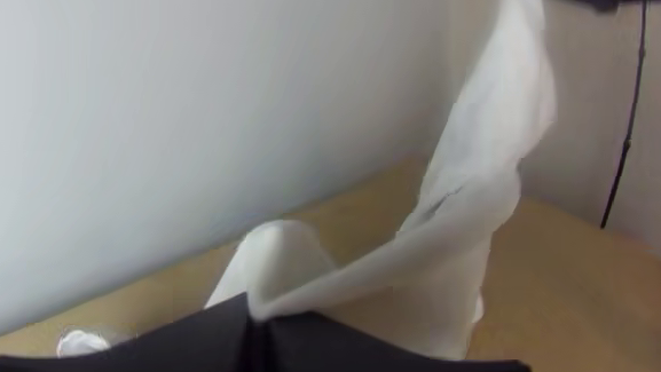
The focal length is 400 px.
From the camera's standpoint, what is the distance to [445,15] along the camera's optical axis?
98.0 centimetres

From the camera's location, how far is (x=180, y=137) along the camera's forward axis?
574 mm

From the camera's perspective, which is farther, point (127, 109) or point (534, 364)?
point (127, 109)

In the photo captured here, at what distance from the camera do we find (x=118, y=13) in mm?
440

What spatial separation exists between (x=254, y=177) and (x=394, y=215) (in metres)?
0.26

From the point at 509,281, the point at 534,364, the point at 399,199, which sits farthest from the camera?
the point at 399,199

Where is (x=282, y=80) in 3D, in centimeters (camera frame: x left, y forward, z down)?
(8.1, 67.7, -18.6)

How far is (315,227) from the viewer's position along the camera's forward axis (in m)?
0.63

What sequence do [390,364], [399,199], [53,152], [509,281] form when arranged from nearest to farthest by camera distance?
[390,364] → [53,152] → [509,281] → [399,199]

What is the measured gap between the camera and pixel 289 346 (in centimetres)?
6.1

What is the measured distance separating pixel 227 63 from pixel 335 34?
0.801ft

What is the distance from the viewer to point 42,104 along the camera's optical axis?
0.41m

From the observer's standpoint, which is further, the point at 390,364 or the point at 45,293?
the point at 45,293

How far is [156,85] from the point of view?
51.8 centimetres

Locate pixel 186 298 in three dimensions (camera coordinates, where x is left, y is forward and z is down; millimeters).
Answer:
(181, 466, 144)

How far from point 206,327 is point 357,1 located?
0.79 meters

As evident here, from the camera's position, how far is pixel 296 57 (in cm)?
68.2

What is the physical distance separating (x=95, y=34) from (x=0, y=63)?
136mm

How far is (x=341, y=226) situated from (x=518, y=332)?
1.069 ft

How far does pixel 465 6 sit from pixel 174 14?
88.0 cm

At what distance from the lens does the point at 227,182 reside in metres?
0.67

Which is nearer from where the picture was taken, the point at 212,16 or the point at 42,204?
the point at 42,204

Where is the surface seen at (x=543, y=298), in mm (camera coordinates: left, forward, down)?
(-302, 476, 148)
